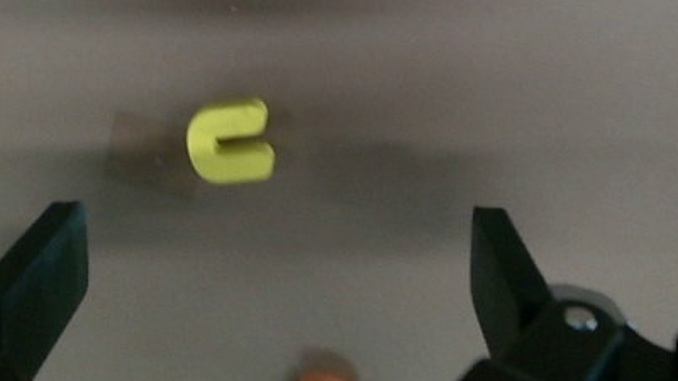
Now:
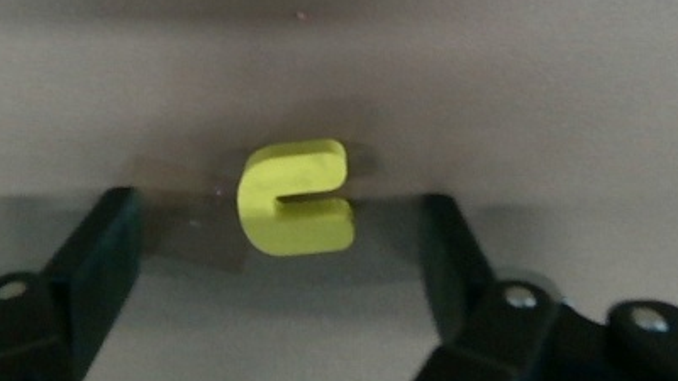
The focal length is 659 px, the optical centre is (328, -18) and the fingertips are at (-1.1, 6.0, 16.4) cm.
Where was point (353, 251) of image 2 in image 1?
[275, 181]
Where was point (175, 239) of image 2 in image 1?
[144, 173]
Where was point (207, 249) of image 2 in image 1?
[168, 180]
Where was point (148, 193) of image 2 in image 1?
[119, 137]
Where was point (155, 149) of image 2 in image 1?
[125, 106]
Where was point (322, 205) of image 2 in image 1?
[249, 145]
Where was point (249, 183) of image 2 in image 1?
[195, 128]
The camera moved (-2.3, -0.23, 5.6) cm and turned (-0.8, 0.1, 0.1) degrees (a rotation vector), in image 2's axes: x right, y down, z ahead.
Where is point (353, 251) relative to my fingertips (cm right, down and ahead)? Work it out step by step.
In image 1: (275, 181)
Lens distortion: small
With the camera's turn undone = (275, 181) rotated by (0.8, -0.1, -0.1) degrees = (274, 171)
Parallax in y = 171 − 251 = -80 px
Pixels from centre = 171 − (-18) = 189 px
Depth = (focal length × move down − pixels from centre × move ahead) / parallax = (659 × (-0.23) − 189 × 5.6) / (-80) = (-151.57 − 1058.4) / (-80) = -1209.97 / (-80) = 15.1 cm
Right of the camera = (x − centre x) × depth / focal length = (353 − 328) × 15.1 / 659 = 0.6 cm
Down from the camera = (y − centre y) × depth / focal length = (251 − (-18)) × 15.1 / 659 = 6.2 cm
From the fingertips = (right, down, depth) − fingertips = (0.6, 6.2, 15.1) − (-1.1, 6.0, 16.4) = (1.7, 0.2, -1.3) cm
Between the fingers? yes
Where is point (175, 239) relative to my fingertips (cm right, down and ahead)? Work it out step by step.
In image 1: (144, 173)
Lens distortion: small
With the camera's turn undone = (144, 173) rotated by (0.8, -0.1, -0.1) degrees = (144, 163)
Parallax in y = 163 − 239 = -76 px
Pixels from centre = 163 − (-18) = 181 px
Depth = (focal length × move down − pixels from centre × move ahead) / parallax = (659 × (-0.23) − 181 × 5.6) / (-76) = (-151.57 − 1013.6) / (-76) = -1165.17 / (-76) = 15.3 cm
Right of the camera = (x − centre x) × depth / focal length = (175 − 328) × 15.3 / 659 = -3.6 cm
Down from the camera = (y − centre y) × depth / focal length = (239 − (-18)) × 15.3 / 659 = 6.0 cm
From the fingertips = (right, down, depth) − fingertips = (-3.6, 6.0, 15.3) − (-1.1, 6.0, 16.4) = (-2.5, 0.0, -1.1) cm
Between the fingers? maybe
